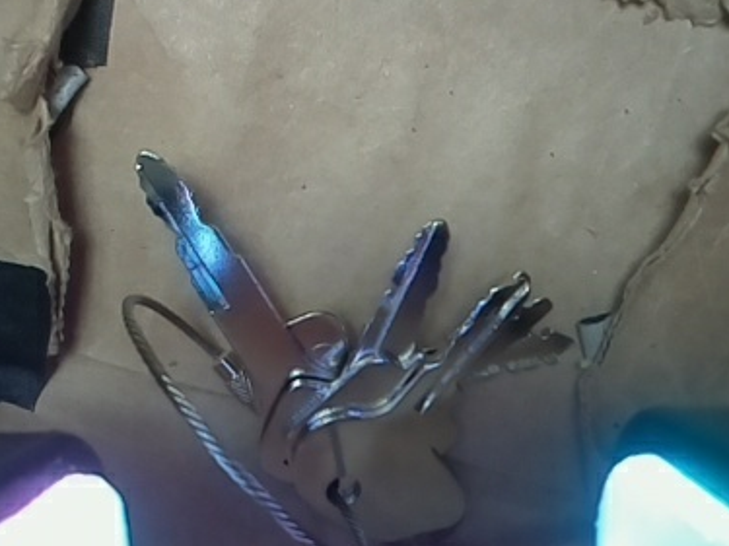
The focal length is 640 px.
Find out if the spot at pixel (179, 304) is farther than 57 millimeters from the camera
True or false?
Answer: True.
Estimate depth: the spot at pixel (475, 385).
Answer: Roughly 110 millimeters.
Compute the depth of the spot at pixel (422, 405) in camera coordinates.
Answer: Roughly 110 millimeters.
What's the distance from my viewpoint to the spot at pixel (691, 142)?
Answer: Roughly 104 millimeters.
